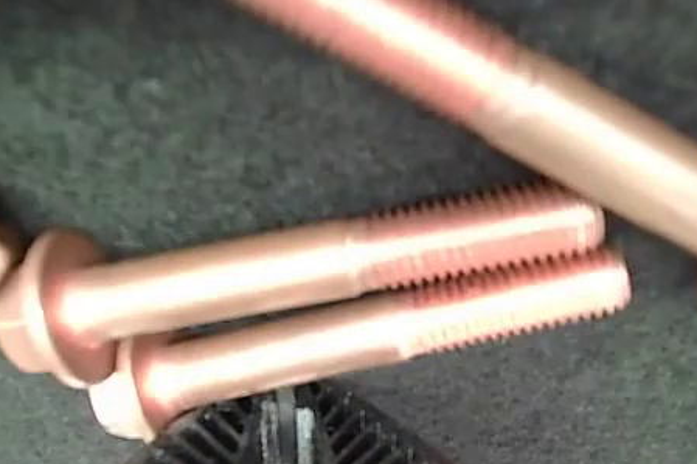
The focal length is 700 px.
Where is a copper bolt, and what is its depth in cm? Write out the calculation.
Location: (165, 379)
Edges: (92, 401), (620, 257)
Apparent size = sqrt((620 - 92)**2 + (401 - 257)**2) = 547 px
True size ~ 8.6 cm
Depth = focal length * true size / apparent size = 700 * 8.6 / 547 = 11.0 cm
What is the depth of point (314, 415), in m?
0.117
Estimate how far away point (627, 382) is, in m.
0.131
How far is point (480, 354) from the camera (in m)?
0.128
